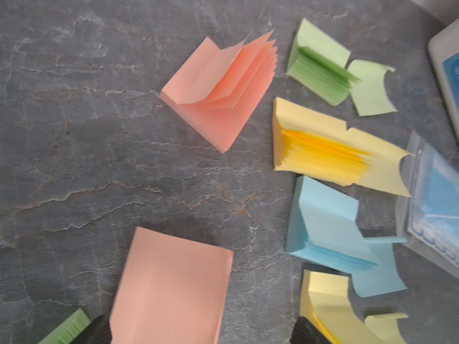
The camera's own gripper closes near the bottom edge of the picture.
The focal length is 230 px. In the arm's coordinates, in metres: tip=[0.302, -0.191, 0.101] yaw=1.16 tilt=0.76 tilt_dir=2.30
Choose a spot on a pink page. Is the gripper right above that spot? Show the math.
Pink page: at (171, 295)
Spot straight below the gripper: (160, 298)
Error right in the picture ≈ 0.007 m
Error up in the picture ≈ 0.002 m
Picture right, in the arm's axes = (cos(yaw), sin(yaw)) = (cos(1.16), sin(1.16)) = (0.399, 0.917)
Picture up, in the arm's axes = (-sin(yaw), cos(yaw)) = (-0.917, 0.399)
Move = error right × picture right + error up × picture up = 0.007 × (0.399, 0.917) + 0.002 × (-0.917, 0.399) = (0.001, 0.007) m
Goal = tip + move = (0.302, -0.191) + (0.001, 0.007) = (0.303, -0.184) m
Distance to move = √(0.001² + 0.007²) = 0.007 m
Lined up (within 0.02 m)? 0.007 < 0.02, so yes
